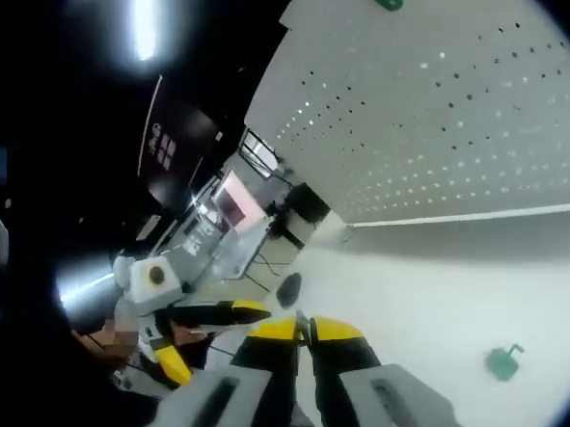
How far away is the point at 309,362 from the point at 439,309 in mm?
225

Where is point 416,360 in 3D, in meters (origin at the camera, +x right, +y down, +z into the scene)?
(0.147, 0.170, 0.152)

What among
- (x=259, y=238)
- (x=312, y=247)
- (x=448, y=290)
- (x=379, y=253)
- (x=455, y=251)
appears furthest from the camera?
(x=259, y=238)

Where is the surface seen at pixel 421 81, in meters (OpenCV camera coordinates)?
(0.138, -0.142, 0.143)

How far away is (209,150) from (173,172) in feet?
0.800

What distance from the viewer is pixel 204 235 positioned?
5824mm

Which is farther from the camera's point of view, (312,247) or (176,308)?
(312,247)

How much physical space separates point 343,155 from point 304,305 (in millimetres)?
322

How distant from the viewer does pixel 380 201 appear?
0.353 m

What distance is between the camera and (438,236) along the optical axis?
0.257m

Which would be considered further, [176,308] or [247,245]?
[247,245]

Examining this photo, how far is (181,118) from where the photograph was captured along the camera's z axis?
550 mm

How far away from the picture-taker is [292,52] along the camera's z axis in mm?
214

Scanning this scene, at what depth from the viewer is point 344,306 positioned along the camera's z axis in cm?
32.4

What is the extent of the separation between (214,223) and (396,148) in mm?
5551

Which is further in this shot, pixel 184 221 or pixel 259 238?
pixel 184 221

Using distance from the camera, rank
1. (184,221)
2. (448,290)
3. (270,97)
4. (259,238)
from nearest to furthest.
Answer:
1. (448,290)
2. (270,97)
3. (259,238)
4. (184,221)

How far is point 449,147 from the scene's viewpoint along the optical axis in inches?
6.94

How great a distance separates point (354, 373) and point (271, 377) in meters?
0.027

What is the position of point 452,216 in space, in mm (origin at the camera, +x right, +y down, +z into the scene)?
(265, 2, 243)

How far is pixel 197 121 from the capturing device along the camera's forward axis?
1.769 feet

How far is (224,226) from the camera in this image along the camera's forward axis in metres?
5.137

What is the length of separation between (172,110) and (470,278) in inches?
32.92
